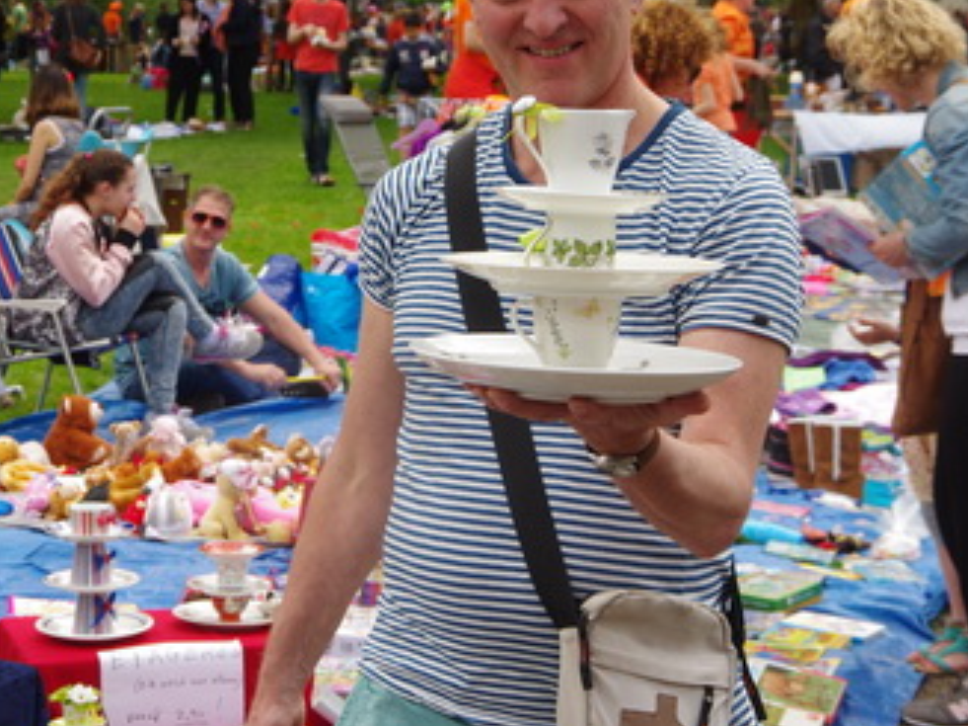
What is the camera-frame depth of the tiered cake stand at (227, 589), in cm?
546.9
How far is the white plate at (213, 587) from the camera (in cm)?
556.2
